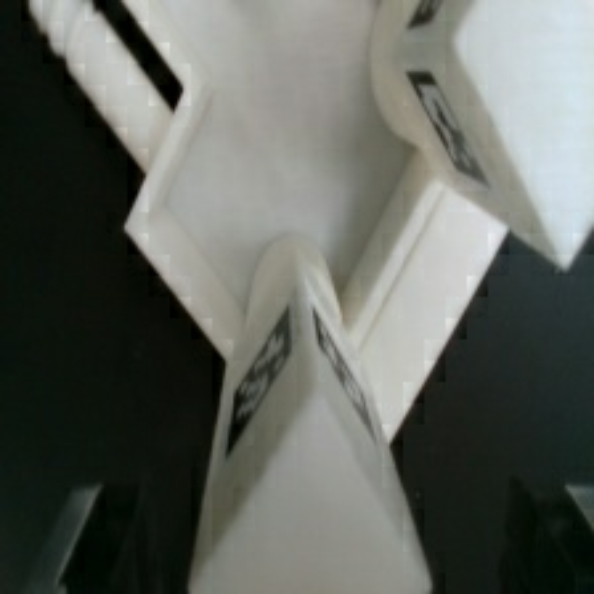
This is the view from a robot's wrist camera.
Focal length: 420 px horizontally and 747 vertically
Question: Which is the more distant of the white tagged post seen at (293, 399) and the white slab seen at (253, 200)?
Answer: The farther one is the white slab.

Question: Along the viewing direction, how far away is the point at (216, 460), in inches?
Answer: Maybe 4 inches.

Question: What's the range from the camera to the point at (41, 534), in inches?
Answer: It's about 7 inches away.

